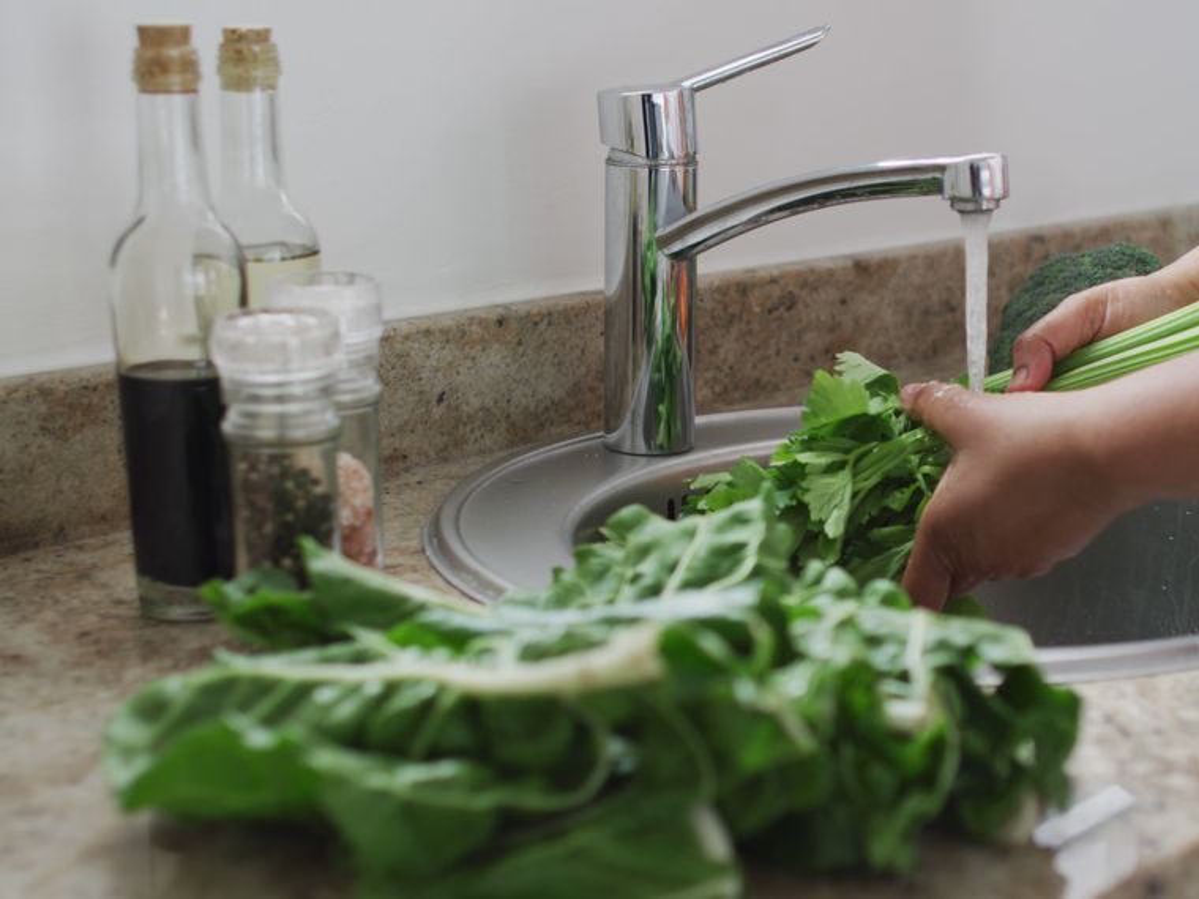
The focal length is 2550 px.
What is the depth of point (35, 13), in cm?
111.8
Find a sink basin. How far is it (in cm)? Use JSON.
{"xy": [1065, 614], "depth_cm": 135.5}
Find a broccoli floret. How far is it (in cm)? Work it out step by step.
Position in the image: (1064, 286)
Edges: (988, 343), (1146, 248)
Span in pixels = √((1146 − 988)² + (343 − 248)²) = 184 px
Actual span ≈ 10.3 cm
Distance from the camera = focal length × actual span ÷ span in pixels = 2550 × 10.3 ÷ 184 = 142.7 cm
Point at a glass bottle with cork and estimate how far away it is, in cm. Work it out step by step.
Position in the image: (171, 338)
Edges: (166, 26), (175, 619)
Span in pixels = √((175 − 166)² + (619 − 26)²) = 593 px
Actual span ≈ 24.0 cm
Distance from the camera = focal length × actual span ÷ span in pixels = 2550 × 24.0 ÷ 593 = 103.2 cm
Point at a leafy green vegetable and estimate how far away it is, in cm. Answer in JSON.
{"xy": [901, 461], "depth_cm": 119.7}
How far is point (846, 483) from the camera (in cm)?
118.3
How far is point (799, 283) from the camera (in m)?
1.45
